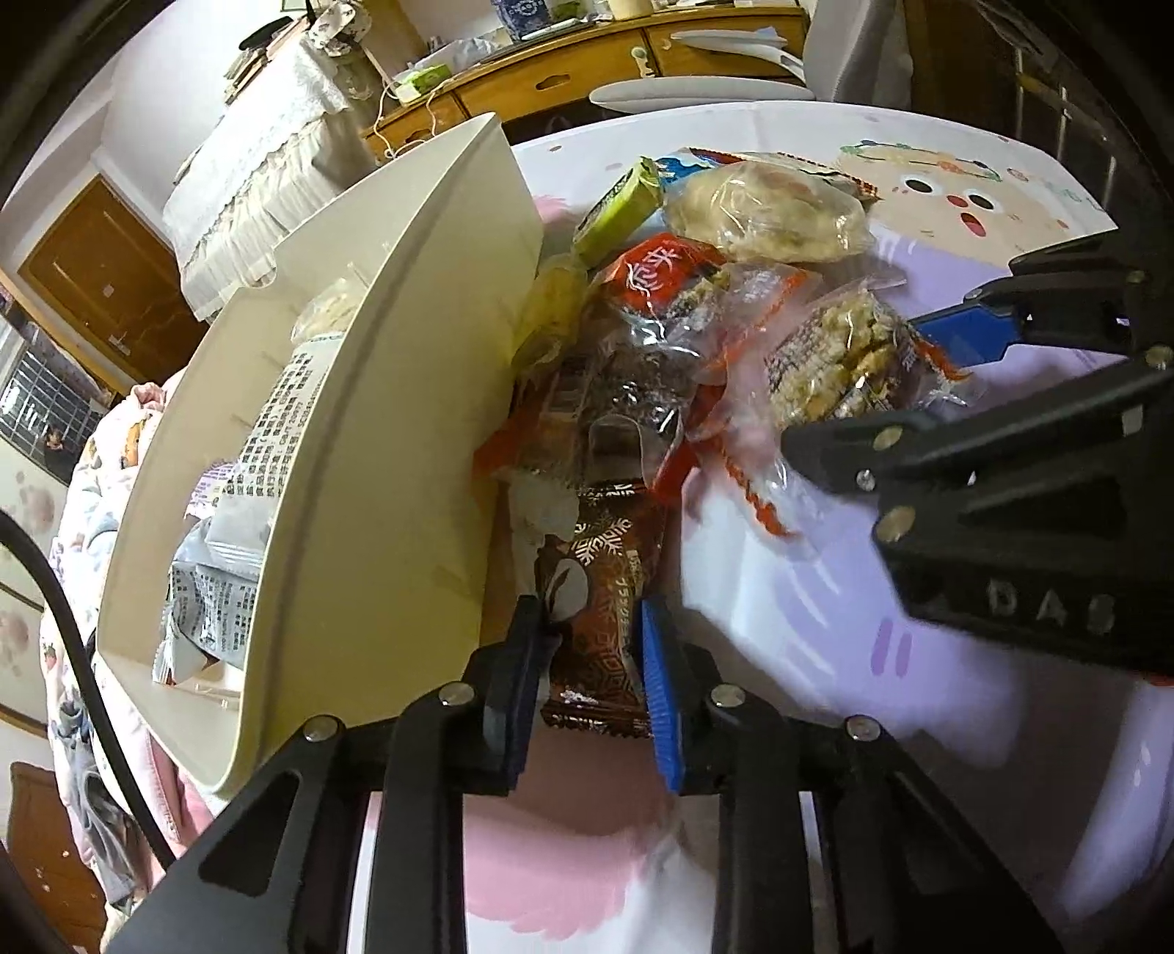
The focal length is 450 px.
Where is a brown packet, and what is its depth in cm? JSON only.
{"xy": [593, 581], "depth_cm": 12.0}
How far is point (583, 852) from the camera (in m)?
0.103
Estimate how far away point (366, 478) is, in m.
0.097
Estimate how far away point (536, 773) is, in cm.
11.9
